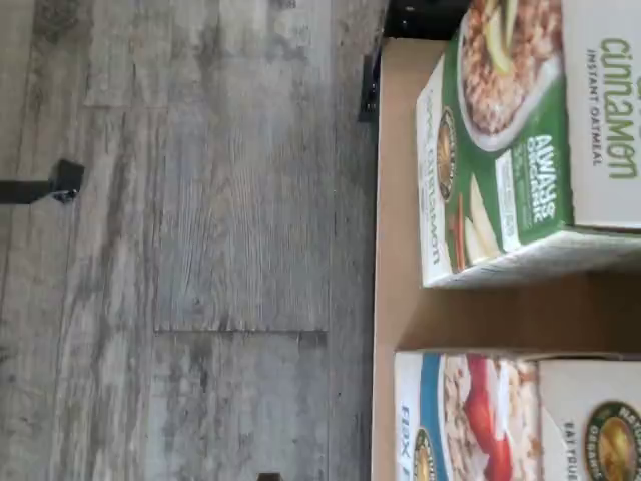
> How distant is the spot at pixel (1,388) from the spot at pixel (138,271)?
1: 130 millimeters
2: 523 millimeters
3: 261 millimeters
1
> Quick one: how much further out is the spot at pixel (1,388) than the spot at pixel (487,416)?
1: 232 millimeters
2: 925 millimeters
3: 463 millimeters
1
> How far would I have to move to get from the spot at pixel (224,328) to the spot at pixel (77,296) in a straight line?
1: 115 millimeters
2: 208 millimeters
3: 379 millimeters
4: 63 millimeters
1
> camera to the spot at pixel (138,271) distance pls
1: 467 millimeters
2: 706 millimeters
3: 1065 millimeters
4: 310 millimeters
1
